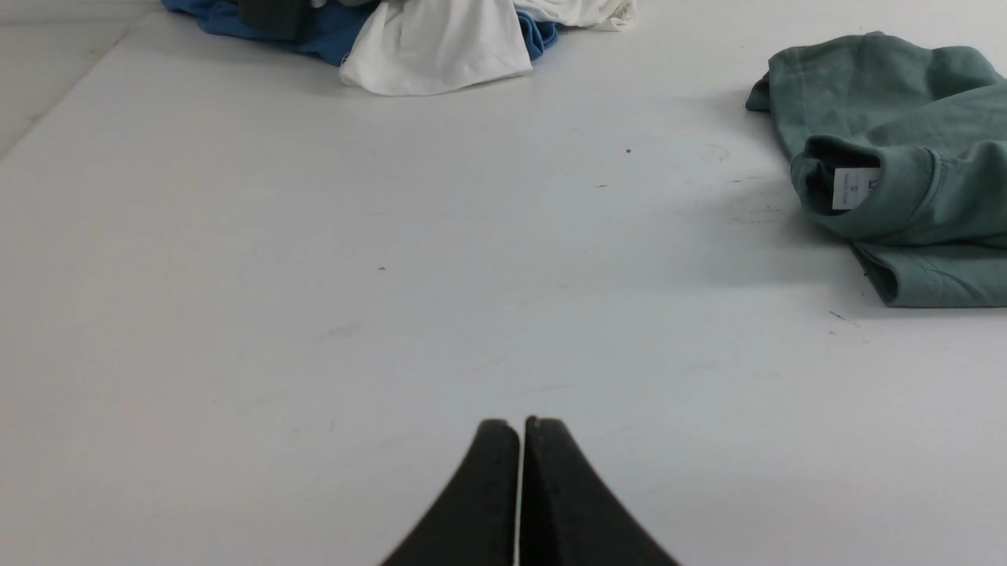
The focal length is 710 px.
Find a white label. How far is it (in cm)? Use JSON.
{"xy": [854, 187], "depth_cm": 33.9}
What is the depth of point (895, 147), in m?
0.33
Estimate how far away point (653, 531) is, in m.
0.25
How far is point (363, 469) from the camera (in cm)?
27.4
